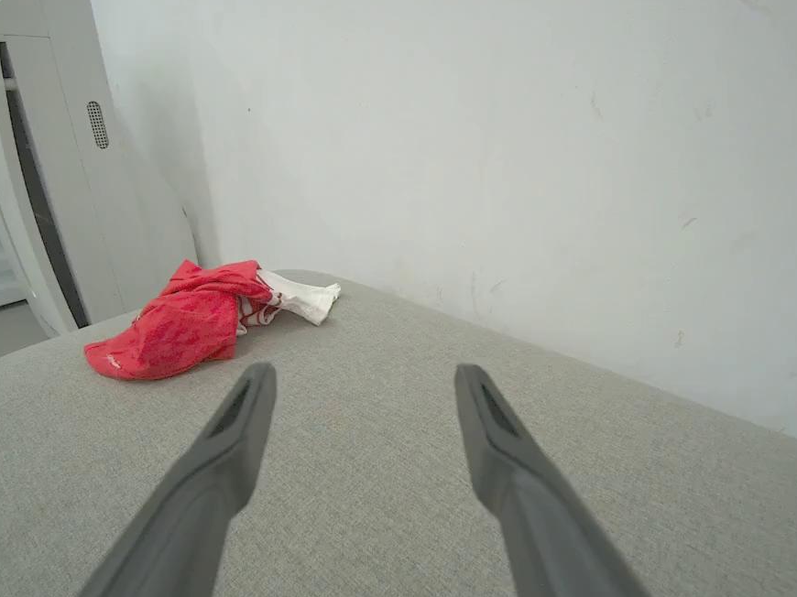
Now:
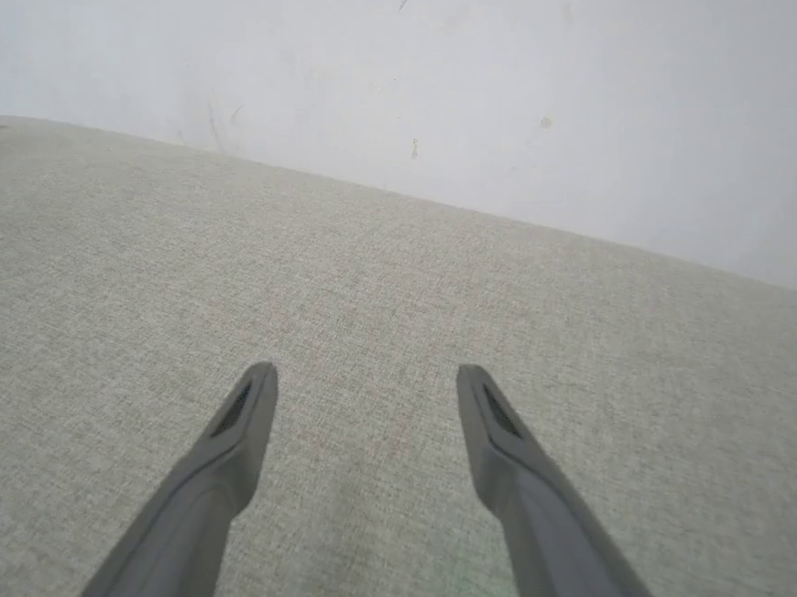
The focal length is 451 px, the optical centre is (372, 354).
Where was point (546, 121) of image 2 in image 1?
out of view
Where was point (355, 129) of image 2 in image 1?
[616, 314]
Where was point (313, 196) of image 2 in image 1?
[621, 411]
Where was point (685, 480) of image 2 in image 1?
out of view
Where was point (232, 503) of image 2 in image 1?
on the gripper
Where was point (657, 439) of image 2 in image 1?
out of view
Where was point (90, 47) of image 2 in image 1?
[381, 223]
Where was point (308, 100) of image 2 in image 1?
[571, 285]
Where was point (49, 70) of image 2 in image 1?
[341, 234]
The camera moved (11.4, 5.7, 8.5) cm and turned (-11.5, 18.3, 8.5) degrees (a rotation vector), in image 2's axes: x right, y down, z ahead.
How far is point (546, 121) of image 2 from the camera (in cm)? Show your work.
Match in image 1: out of view, so can't triangulate
Depth ≈ 42.2 cm
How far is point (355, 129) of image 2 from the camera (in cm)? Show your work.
Match in image 1: (616, 314)
Lens distortion: small
With the camera's turn undone = (616, 314) rotated by (11.5, -18.3, -8.5) degrees = (445, 205)
Parallax in x = 445 - 355 = 90 px
Pixels from centre = 445 - 372 = 73 px
Depth = (focal length × move right - pixels from centre × move ahead) / parallax = (451 × 11.4 - 73 × 8.5) / 90 = (5141.4 - 620.5) / 90 = 4520.9 / 90 = 50.2 cm
